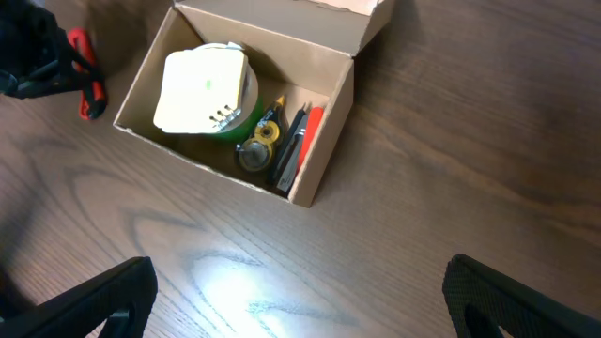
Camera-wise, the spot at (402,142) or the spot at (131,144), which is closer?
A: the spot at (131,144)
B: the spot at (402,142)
B
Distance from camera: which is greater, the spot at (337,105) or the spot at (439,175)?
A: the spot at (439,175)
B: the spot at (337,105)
A
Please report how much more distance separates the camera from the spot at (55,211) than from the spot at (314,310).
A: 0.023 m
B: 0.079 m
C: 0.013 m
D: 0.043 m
B
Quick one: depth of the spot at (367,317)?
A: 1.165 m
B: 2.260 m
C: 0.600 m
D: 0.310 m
D
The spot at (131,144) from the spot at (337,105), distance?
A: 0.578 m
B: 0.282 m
B
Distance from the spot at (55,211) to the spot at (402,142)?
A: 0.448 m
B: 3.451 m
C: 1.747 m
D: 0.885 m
A
